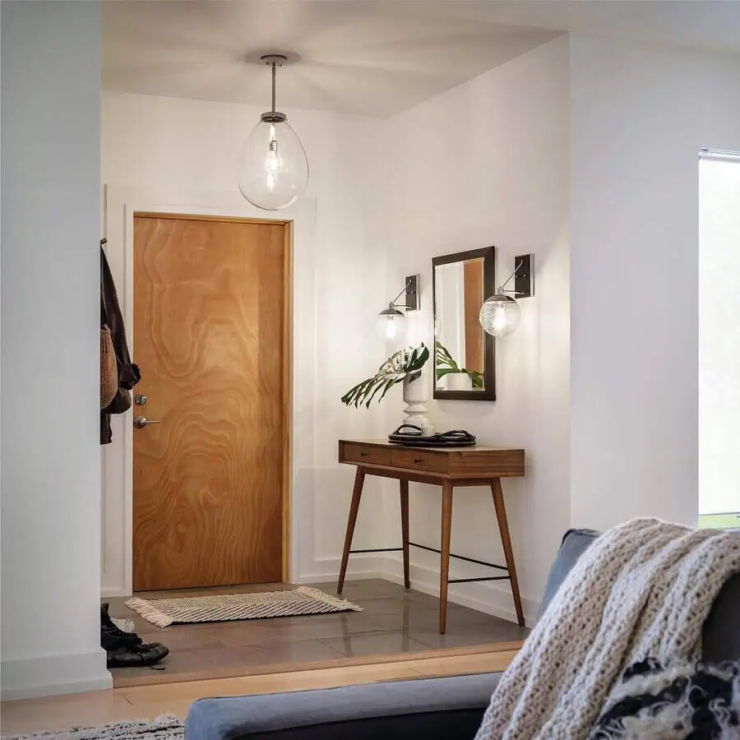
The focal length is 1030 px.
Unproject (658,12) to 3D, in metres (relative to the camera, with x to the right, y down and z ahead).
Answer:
(1.20, -1.48, 4.28)

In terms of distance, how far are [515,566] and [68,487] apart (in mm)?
2180

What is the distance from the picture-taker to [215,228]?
580cm

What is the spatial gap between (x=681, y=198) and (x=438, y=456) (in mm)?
1649

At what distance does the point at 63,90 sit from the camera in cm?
375

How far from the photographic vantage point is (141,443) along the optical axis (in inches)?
221

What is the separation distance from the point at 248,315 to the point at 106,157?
115cm

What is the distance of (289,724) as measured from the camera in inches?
64.5

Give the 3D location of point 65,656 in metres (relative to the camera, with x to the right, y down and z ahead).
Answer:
(-1.09, 1.02, 3.68)

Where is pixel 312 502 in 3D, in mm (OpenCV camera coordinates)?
(-325, 755, 5867)

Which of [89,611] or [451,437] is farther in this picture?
[451,437]

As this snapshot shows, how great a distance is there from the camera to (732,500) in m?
4.98

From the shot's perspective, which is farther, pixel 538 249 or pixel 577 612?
pixel 538 249

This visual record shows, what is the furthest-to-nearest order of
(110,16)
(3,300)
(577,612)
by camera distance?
(110,16) → (3,300) → (577,612)

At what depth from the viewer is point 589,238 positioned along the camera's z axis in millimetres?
4578

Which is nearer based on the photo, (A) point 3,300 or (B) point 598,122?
(A) point 3,300

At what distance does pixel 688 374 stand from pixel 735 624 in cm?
352

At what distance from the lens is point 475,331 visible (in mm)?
5195

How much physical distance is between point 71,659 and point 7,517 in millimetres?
561

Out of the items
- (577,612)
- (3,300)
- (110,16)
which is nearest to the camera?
(577,612)

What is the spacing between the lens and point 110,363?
3930mm

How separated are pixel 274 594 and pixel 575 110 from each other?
2855 mm

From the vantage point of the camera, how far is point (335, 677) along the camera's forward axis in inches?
152
